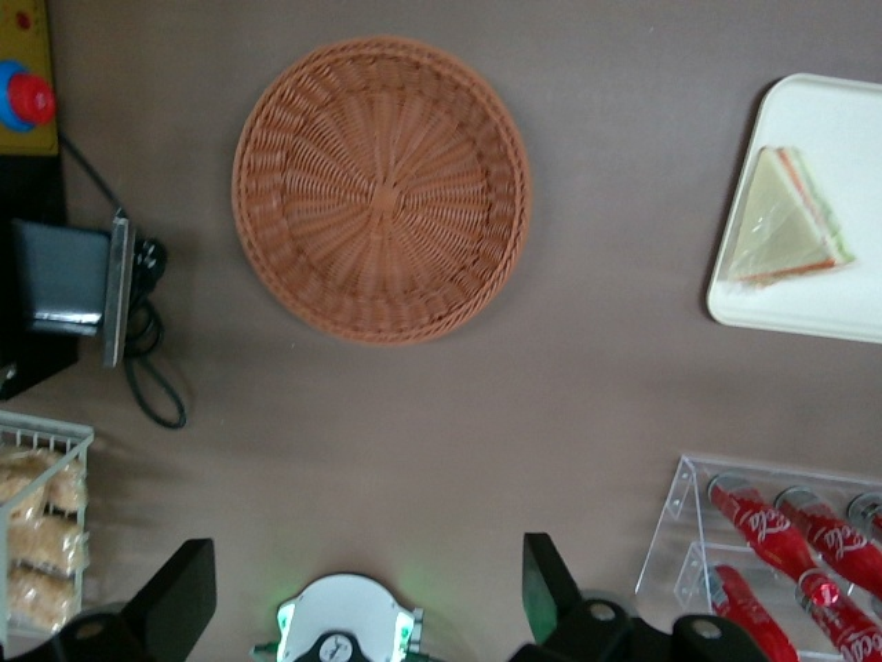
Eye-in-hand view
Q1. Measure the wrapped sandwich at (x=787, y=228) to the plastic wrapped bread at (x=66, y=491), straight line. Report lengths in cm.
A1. Straight-line distance, the wrapped sandwich at (x=787, y=228) to the plastic wrapped bread at (x=66, y=491): 87.9 centimetres.

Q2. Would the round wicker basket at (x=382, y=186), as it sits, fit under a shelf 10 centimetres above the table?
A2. Yes.

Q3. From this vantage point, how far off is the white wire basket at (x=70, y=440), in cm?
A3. The distance between the camera and the white wire basket at (x=70, y=440) comes out to 64.3 centimetres.

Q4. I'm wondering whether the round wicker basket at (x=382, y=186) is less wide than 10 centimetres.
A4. No.

